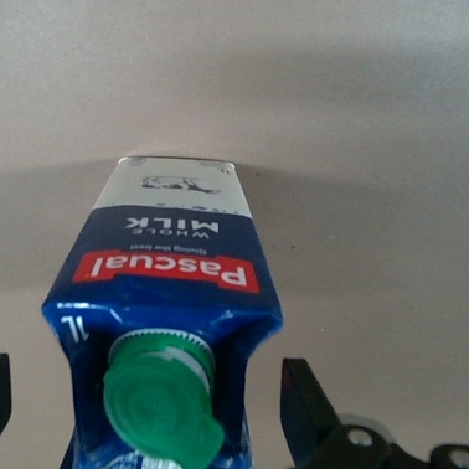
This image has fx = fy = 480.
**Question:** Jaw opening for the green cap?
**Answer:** 2.7 cm.

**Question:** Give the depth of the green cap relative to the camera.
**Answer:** 11.8 cm.

